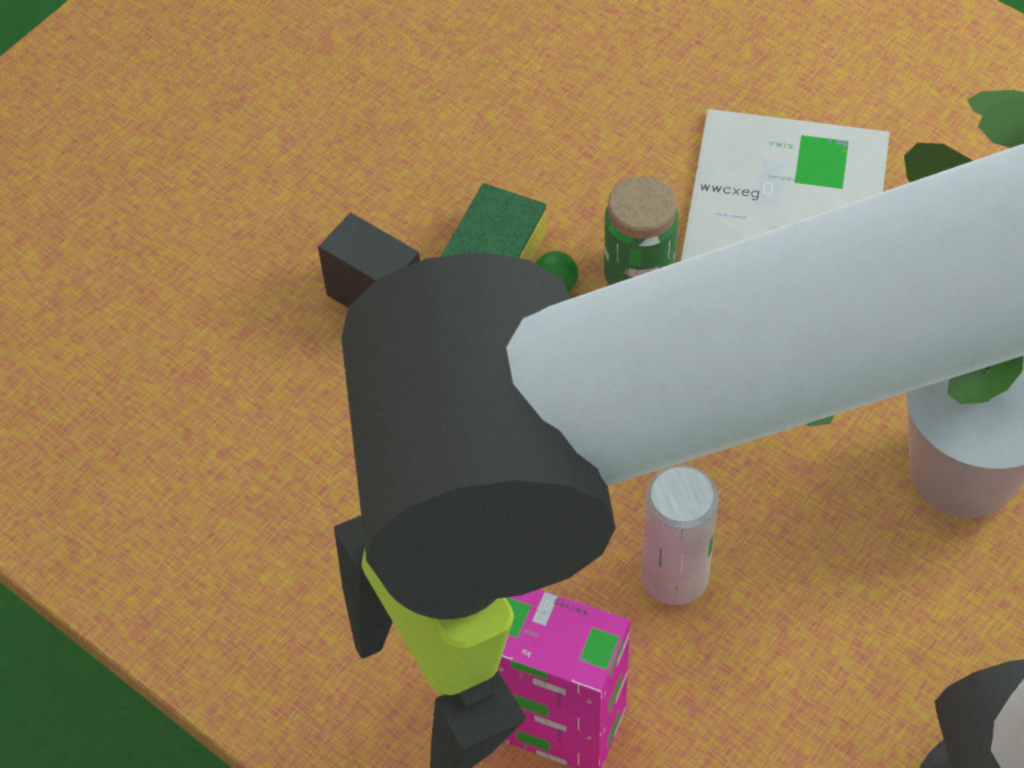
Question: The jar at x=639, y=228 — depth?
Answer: 160cm

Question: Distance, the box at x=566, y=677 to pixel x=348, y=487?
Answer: 33cm

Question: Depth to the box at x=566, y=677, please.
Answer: 133cm

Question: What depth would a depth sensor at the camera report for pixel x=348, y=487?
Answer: 159cm

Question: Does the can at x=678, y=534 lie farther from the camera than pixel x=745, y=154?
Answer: nope

